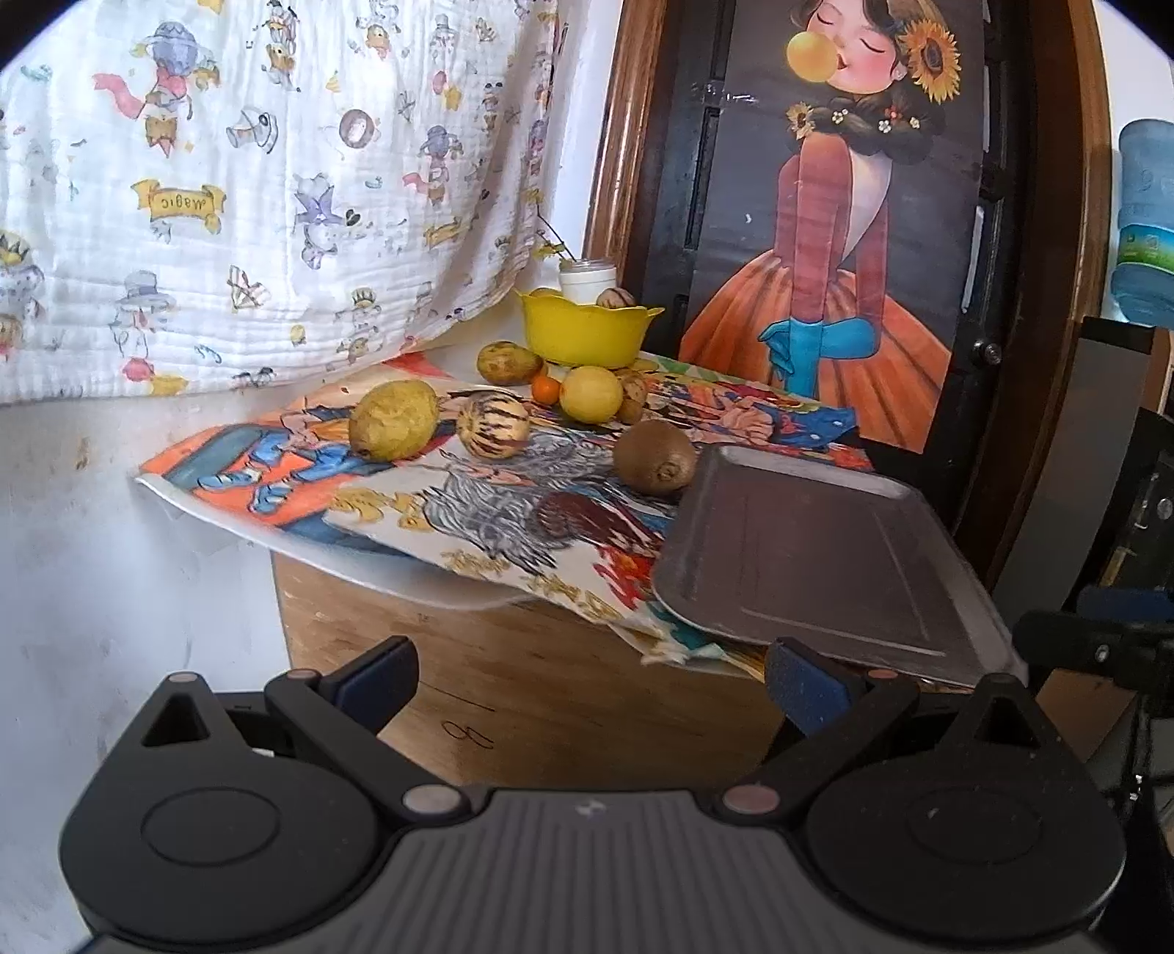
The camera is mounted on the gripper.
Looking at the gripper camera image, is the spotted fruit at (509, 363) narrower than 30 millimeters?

No.

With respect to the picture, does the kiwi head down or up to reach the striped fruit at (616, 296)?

up

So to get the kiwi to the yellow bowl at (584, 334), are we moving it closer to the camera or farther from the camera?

farther

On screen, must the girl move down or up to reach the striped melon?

down

